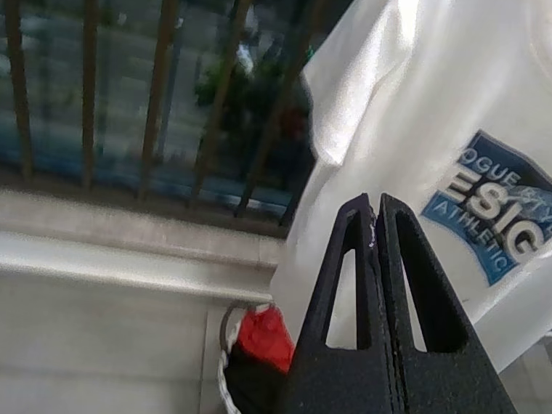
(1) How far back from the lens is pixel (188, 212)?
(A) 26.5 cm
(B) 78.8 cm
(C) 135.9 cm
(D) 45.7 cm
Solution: C
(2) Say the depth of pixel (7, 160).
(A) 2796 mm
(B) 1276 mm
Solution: B
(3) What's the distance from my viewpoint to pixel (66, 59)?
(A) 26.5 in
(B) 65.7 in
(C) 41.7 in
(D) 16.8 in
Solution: C
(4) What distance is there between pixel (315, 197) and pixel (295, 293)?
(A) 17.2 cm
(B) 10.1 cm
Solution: A
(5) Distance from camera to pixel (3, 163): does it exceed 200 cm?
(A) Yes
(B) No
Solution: B
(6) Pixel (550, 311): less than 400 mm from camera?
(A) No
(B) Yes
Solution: A
